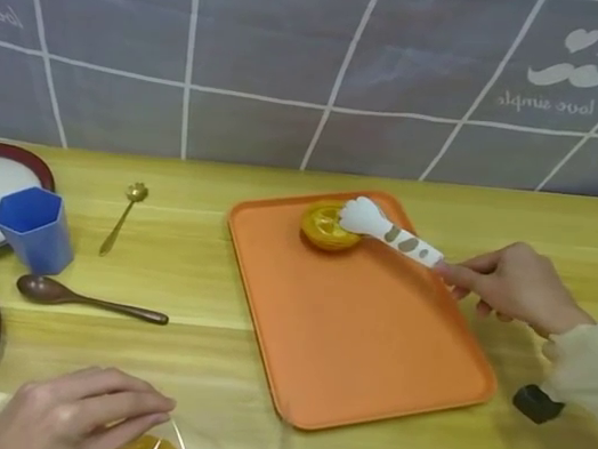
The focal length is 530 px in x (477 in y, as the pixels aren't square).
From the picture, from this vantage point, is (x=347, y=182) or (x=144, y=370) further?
(x=347, y=182)

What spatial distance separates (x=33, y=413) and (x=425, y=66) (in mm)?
496

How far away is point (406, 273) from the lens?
607 mm

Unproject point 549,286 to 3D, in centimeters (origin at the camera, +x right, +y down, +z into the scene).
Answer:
(20.4, 5.7, 46.5)

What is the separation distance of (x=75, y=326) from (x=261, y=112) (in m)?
0.327

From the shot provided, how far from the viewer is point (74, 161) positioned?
0.666 metres

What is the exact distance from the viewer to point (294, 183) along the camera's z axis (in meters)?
0.693

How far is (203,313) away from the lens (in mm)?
538

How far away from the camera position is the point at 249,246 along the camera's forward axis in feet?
1.976

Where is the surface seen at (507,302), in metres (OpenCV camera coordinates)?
(0.175, 0.074, 0.475)

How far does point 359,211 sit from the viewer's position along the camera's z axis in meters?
0.602

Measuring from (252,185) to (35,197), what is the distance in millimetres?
269

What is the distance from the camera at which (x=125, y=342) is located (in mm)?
498

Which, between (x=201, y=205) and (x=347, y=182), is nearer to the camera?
(x=201, y=205)

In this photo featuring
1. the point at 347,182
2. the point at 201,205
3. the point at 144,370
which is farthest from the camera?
the point at 347,182

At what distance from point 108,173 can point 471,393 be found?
19.56 inches

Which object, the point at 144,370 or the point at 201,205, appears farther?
the point at 201,205

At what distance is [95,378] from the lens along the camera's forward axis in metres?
0.336

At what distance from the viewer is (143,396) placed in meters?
0.345

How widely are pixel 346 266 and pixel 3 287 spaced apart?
0.366 meters

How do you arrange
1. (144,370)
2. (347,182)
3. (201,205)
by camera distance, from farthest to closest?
(347,182) > (201,205) > (144,370)

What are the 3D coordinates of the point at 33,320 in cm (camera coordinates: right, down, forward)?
(-26.1, 10.5, 49.6)

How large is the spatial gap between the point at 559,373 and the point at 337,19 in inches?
14.94
